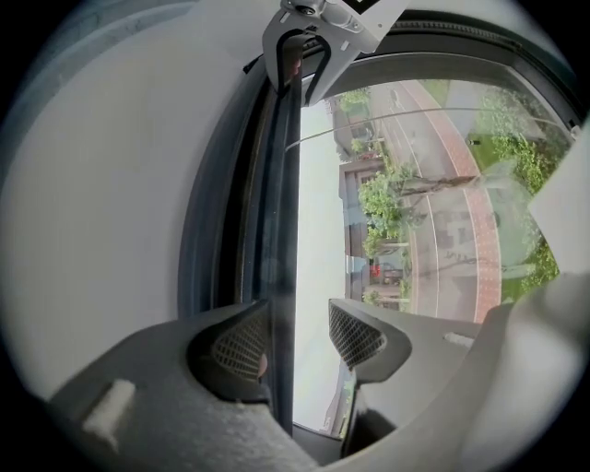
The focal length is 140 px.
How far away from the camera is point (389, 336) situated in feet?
0.145

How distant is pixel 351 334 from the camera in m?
0.069

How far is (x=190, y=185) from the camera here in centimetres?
18.3

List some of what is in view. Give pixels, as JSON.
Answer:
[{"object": "bar", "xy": [281, 185]}]

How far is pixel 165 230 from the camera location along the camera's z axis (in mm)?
151
